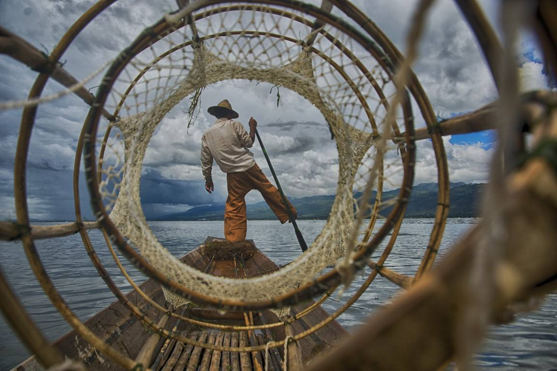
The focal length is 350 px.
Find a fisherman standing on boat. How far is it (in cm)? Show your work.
Position in the image: (236, 169)
Endpoints: (215, 106), (245, 238)
Apparent size = √((245 - 215)² + (238 - 106)²) = 135 px
True size ≈ 159.6 cm
Distance from the camera = focal length × true size / apparent size = 350 × 159.6 / 135 = 413.8 cm
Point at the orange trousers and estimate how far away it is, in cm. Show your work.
Position in the image: (239, 201)
Endpoints: (224, 236), (267, 179)
Apparent size = √((267 - 224)² + (236 - 179)²) = 71 px
True size ≈ 87.0 cm
Distance from the camera = focal length × true size / apparent size = 350 × 87.0 / 71 = 428.9 cm
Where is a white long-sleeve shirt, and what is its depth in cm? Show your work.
Position in the image: (226, 148)
Endpoints: (208, 181), (238, 121)
Apparent size = √((238 - 208)² + (181 - 121)²) = 67 px
True size ≈ 75.5 cm
Distance from the camera = focal length × true size / apparent size = 350 × 75.5 / 67 = 394.4 cm
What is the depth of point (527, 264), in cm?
100.7
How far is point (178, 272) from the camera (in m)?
1.80
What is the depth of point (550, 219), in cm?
100.4
